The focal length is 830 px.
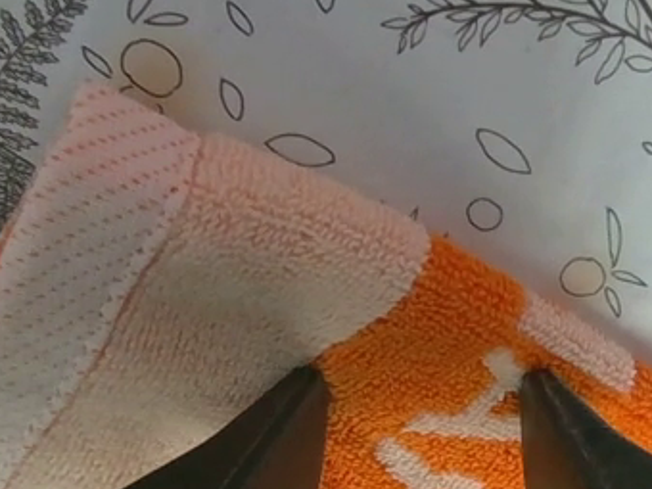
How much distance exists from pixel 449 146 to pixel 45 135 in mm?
61

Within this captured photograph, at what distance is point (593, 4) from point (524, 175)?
1.12 inches

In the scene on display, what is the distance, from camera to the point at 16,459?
0.455 feet

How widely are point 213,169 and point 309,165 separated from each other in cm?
1.9

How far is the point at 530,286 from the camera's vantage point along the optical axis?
0.467 ft

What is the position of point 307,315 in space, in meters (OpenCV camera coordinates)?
(-0.002, 0.011, 0.132)

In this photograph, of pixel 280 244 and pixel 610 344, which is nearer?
pixel 280 244

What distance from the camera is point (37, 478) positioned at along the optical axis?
0.143 meters

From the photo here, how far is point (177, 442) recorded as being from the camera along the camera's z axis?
0.147m

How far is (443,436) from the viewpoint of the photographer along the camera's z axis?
5.83 inches

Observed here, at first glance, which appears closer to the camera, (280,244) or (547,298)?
(280,244)

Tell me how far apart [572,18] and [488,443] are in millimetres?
76

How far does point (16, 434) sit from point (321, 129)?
0.068 meters

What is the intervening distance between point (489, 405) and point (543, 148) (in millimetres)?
47

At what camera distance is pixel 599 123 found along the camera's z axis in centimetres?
12.8

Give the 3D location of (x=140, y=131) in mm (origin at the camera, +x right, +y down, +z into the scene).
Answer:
(-25, -15, 118)

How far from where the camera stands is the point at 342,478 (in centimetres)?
15.3

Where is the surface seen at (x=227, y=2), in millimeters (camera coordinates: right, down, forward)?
(-13, -34, 120)

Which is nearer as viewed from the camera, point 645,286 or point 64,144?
point 64,144

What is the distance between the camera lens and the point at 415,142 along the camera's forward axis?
0.426ft

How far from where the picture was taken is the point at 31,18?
0.122 m
